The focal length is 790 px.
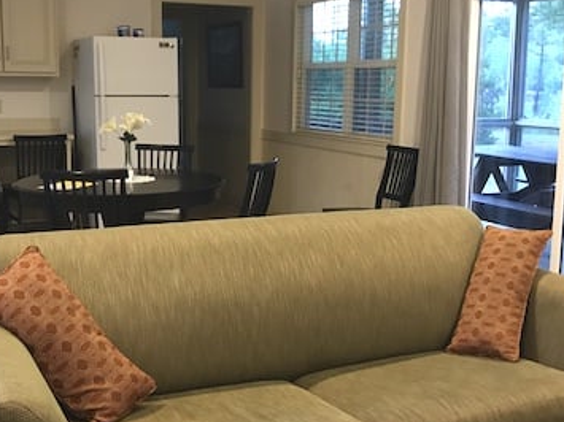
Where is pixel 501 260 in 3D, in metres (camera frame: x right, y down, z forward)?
(0.73, 0.17, 2.67)

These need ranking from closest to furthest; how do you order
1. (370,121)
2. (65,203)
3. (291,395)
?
(291,395) < (65,203) < (370,121)

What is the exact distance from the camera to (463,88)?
4794 mm

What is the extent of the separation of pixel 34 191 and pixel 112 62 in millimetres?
2305

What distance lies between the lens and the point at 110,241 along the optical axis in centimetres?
232

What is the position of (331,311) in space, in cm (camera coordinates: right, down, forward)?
(15, 32, 248)

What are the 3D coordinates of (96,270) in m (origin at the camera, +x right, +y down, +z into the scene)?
(-0.54, 0.17, 2.25)

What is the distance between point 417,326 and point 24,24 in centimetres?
450

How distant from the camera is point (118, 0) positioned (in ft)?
21.6

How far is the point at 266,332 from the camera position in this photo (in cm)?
239

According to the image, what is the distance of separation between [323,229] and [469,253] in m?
0.56

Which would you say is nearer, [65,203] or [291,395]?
[291,395]

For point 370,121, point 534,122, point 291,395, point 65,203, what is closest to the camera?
point 291,395

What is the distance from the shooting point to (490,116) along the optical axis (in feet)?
16.2

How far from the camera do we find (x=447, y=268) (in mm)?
2709

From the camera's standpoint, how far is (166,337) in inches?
89.1

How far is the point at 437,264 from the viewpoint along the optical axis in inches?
106

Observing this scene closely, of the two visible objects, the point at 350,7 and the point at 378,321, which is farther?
the point at 350,7

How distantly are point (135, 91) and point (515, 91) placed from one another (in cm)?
280

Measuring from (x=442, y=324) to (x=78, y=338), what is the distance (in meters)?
1.26

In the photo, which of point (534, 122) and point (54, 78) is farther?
point (54, 78)

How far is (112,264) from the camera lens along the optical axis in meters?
2.27

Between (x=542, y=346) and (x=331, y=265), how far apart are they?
2.37ft
